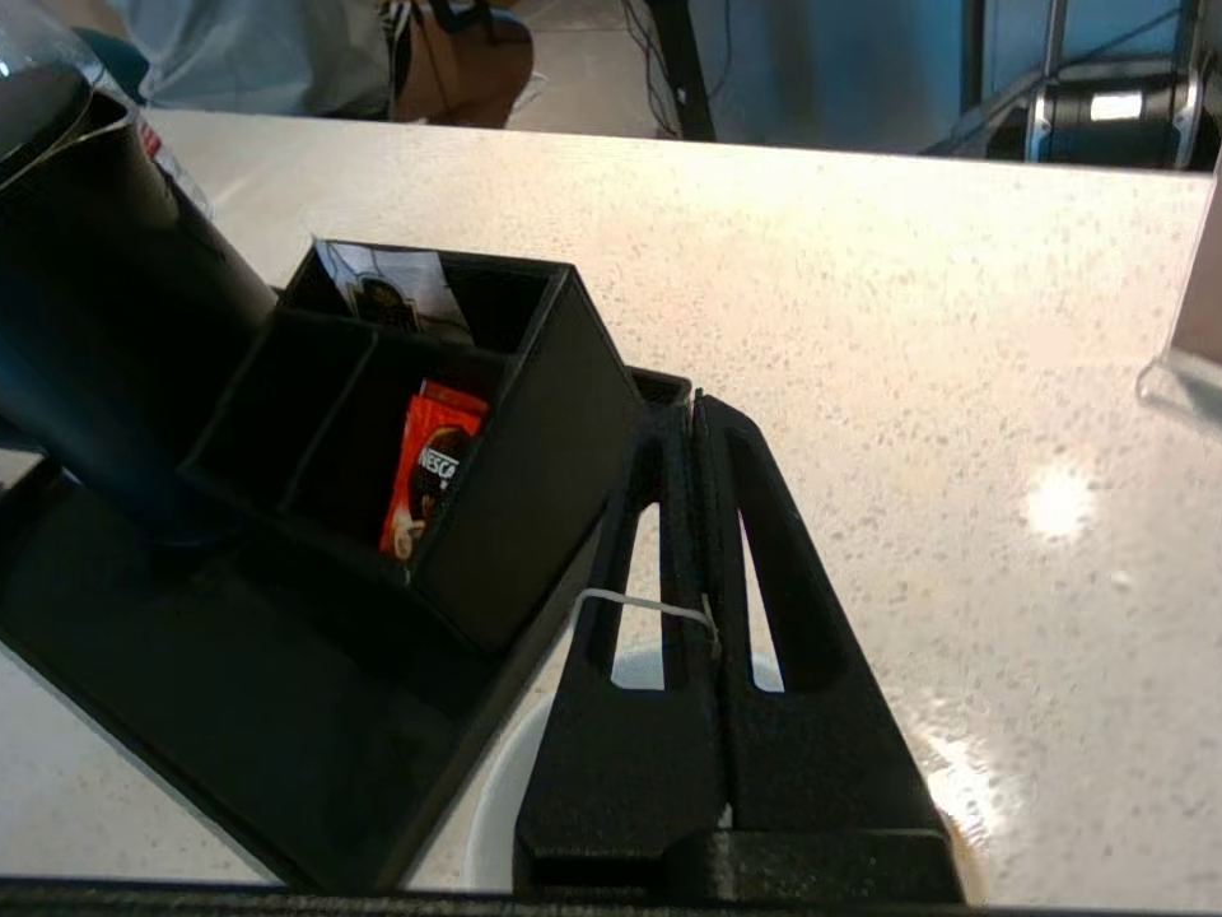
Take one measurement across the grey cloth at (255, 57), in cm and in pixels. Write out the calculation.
True span: about 31.5 cm
Opposite edges: (147, 57), (388, 57)
Apparent span = 388 - 147 = 241 px
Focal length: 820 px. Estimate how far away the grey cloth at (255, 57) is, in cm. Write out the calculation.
Depth = focal length * true span / apparent span = 820 * 31.5 / 241 = 107.2 cm
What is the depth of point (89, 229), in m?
0.309
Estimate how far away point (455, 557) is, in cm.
26.9
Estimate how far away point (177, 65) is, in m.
1.022
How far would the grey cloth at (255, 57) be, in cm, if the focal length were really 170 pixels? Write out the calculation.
Depth = focal length * true span / apparent span = 170 * 31.5 / 241 = 22.2 cm
